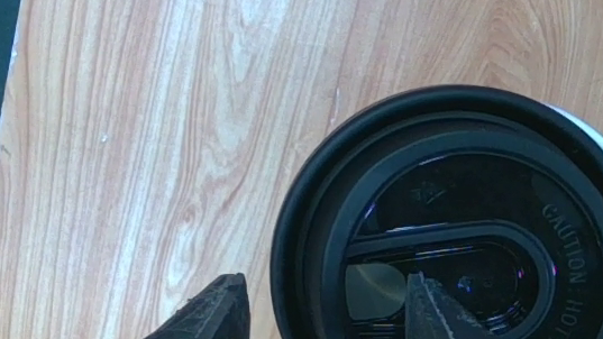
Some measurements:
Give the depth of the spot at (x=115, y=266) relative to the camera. Around 27.2 cm.
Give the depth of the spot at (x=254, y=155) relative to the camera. Around 26.9 cm.
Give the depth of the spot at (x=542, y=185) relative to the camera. Around 16.4 cm.
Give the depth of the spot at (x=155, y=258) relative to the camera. Around 27.2 cm.
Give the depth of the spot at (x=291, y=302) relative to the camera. Around 16.9 cm.
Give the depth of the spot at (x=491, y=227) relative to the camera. Around 16.0 cm.
